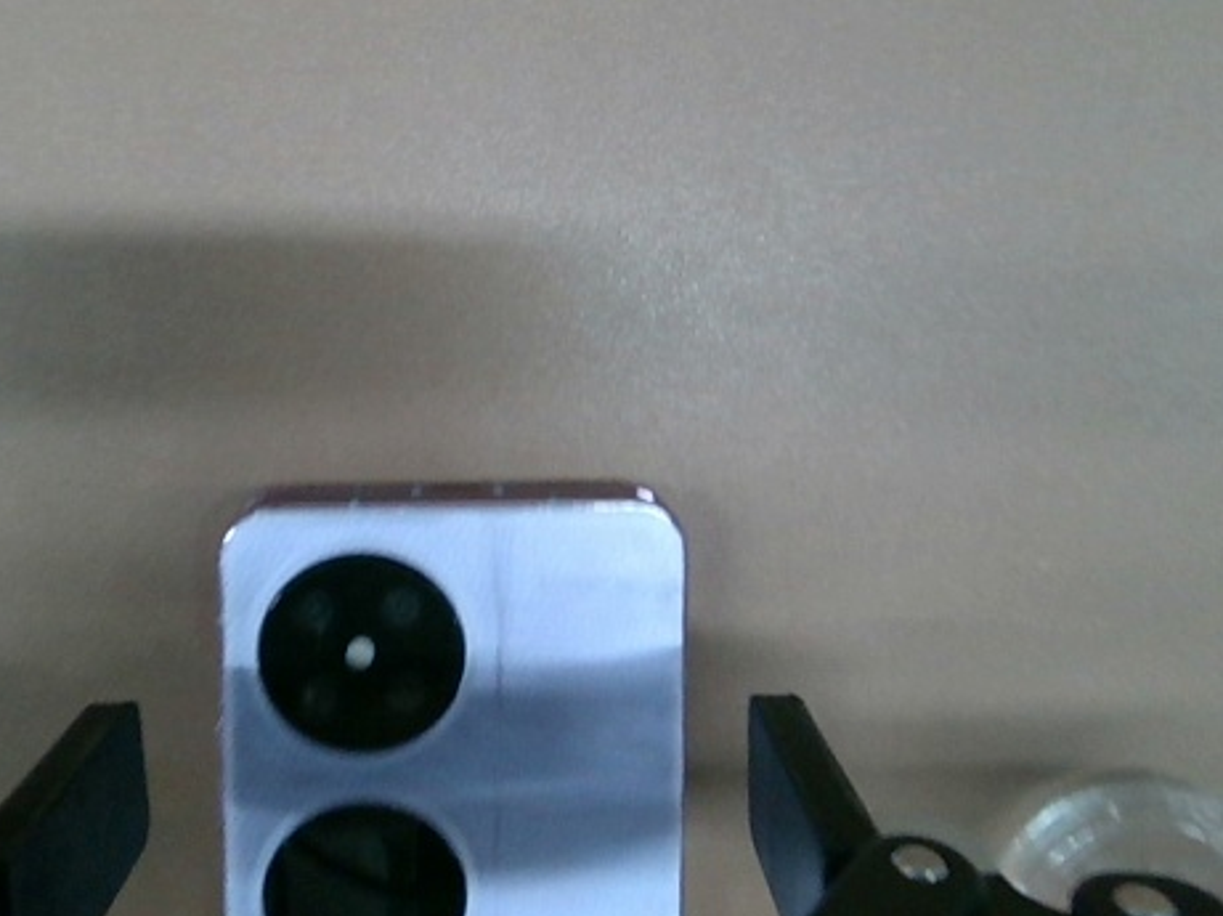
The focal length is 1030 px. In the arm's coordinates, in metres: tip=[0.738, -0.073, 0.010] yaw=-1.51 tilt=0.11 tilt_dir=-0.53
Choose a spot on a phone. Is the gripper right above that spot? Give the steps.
Phone: at (452, 681)
Where the gripper would land: (447, 715)
Offset right in the image ~ 0.001 m
Offset up in the image ~ 0.006 m
Image right, in the arm's axes = (cos(yaw), sin(yaw)) = (cos(-1.51), sin(-1.51)) = (0.061, -0.998)
Image up, in the arm's axes = (-sin(yaw), cos(yaw)) = (0.998, 0.061)
Move = offset right * image right + offset up * image up = 0.001 * (0.061, -0.998) + 0.006 * (0.998, 0.061) = (0.006, -0.001) m
Target = tip + move = (0.738, -0.073) + (0.006, -0.001) = (0.744, -0.074) m
Distance to move = sqrt(0.006**2 + (-0.001)**2) = 0.006 m
Lined up (within 0.02 m)? 0.006 < 0.02, so yes
